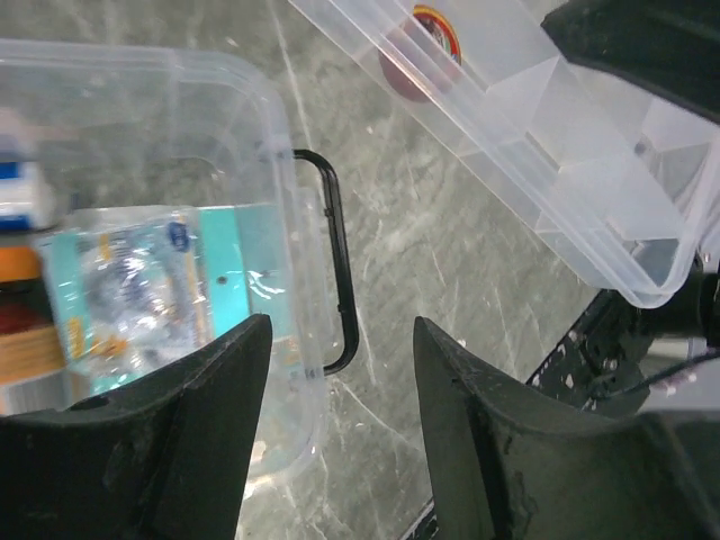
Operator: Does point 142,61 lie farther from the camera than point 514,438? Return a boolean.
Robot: true
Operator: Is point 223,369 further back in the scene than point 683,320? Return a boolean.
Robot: false
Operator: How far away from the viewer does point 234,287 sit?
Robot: Looking through the camera, point 234,287 is about 23.9 cm away.
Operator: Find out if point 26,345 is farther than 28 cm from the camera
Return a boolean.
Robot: false
